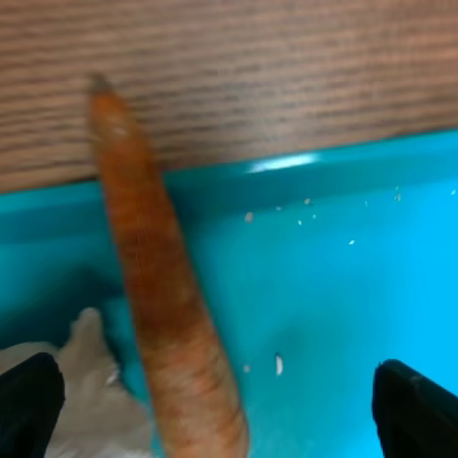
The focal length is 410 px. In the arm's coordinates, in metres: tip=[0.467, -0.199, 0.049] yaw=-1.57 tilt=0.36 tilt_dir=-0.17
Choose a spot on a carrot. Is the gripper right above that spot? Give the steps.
Carrot: pixel (190, 379)
Where the gripper would land: (210, 343)
Error right in the picture ~ -0.005 m
Error up in the picture ~ -0.009 m
Picture right, in the arm's axes = (cos(yaw), sin(yaw)) = (cos(-1.57), sin(-1.57)) = (0.001, -1.000)
Picture up, in the arm's axes = (-sin(yaw), cos(yaw)) = (1.000, 0.001)
Move = error right * picture right + error up * picture up = -0.005 * (0.001, -1.000) + (-0.009) * (1.000, 0.001) = (-0.009, 0.005) m
Target = tip + move = (0.467, -0.199) + (-0.009, 0.005) = (0.458, -0.194) m
Length of the move = sqrt((-0.009)**2 + 0.005**2) = 0.010 m
Lined up (within 0.02 m)? 0.010 < 0.02, so yes
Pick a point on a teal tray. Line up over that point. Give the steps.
Teal tray: pixel (442, 266)
Where the gripper would land: (210, 343)
Error right in the picture ~ 0.082 m
Error up in the picture ~ 0.016 m
Picture right, in the arm's axes = (cos(yaw), sin(yaw)) = (cos(-1.57), sin(-1.57)) = (0.001, -1.000)
Picture up, in the arm's axes = (-sin(yaw), cos(yaw)) = (1.000, 0.001)
Move = error right * picture right + error up * picture up = 0.082 * (0.001, -1.000) + 0.016 * (1.000, 0.001) = (0.016, -0.082) m
Target = tip + move = (0.467, -0.199) + (0.016, -0.082) = (0.483, -0.281) m
Length of the move = sqrt(0.016**2 + (-0.082)**2) = 0.084 m
Lined up before moving (within 0.02 m)? 0.084 >= 0.02, so no
